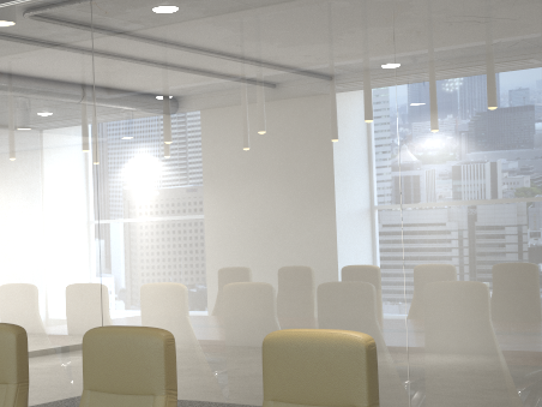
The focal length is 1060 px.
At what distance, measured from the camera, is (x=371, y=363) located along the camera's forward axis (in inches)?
146

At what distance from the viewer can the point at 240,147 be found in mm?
5977

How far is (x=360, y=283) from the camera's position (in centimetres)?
560

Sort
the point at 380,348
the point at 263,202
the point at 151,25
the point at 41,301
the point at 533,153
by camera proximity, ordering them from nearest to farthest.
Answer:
the point at 533,153 → the point at 380,348 → the point at 263,202 → the point at 151,25 → the point at 41,301

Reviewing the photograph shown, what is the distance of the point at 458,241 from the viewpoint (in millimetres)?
5326

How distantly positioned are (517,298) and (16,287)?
130 inches

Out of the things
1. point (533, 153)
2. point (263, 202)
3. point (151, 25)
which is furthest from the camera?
point (151, 25)

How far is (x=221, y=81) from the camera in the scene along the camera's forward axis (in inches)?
238

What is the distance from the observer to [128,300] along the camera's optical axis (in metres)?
6.38

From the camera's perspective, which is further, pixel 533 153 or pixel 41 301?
pixel 41 301

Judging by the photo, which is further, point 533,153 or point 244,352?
point 244,352

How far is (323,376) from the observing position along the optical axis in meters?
3.76

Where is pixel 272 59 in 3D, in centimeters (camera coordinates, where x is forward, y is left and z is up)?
(587, -1, 79)

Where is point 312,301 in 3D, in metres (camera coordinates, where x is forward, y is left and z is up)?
(5.74, -0.22, -0.52)

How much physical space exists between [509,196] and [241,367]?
1.77 meters

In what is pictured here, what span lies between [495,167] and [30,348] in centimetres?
325

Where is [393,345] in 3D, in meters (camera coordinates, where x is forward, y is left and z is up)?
(5.50, -0.62, -0.72)

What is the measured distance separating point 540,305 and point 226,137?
6.37ft

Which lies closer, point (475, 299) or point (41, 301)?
point (475, 299)

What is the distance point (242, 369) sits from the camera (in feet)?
19.6

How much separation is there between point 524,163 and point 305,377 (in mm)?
1905

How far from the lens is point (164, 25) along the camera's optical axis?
6253 millimetres

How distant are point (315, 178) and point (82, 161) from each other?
5.43 feet
